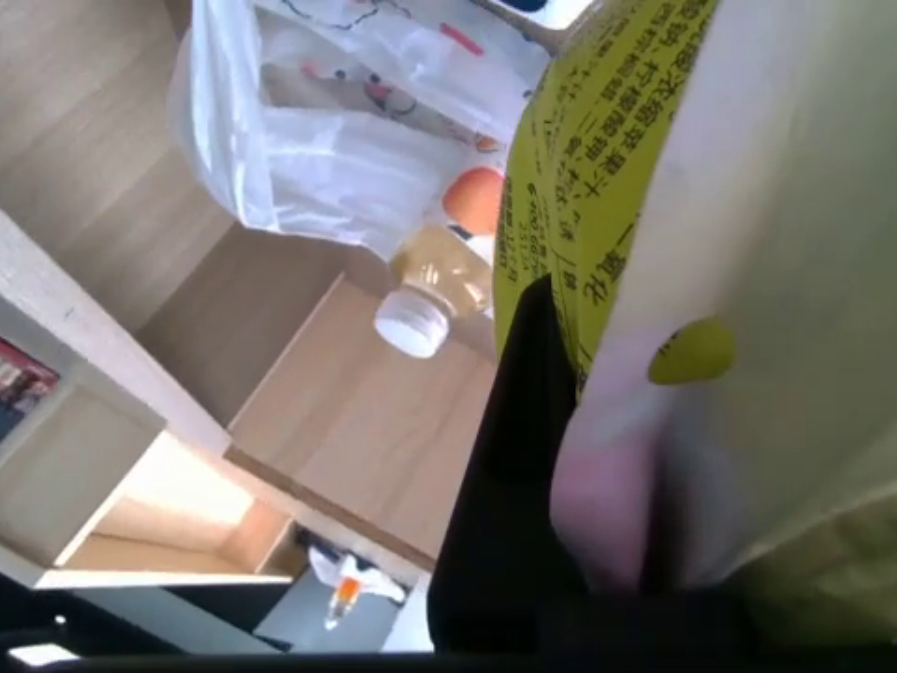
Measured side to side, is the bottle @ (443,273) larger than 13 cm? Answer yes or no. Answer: No.
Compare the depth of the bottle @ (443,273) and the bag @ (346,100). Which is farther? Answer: The bag.
